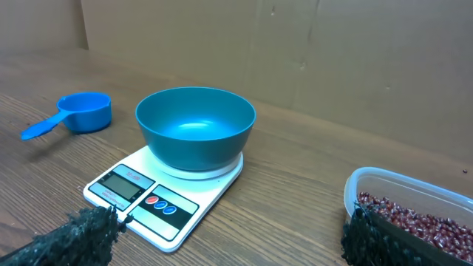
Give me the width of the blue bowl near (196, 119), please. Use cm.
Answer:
13.4
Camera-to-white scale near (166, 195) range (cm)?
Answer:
30.5
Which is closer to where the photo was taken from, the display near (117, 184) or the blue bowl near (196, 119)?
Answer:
display
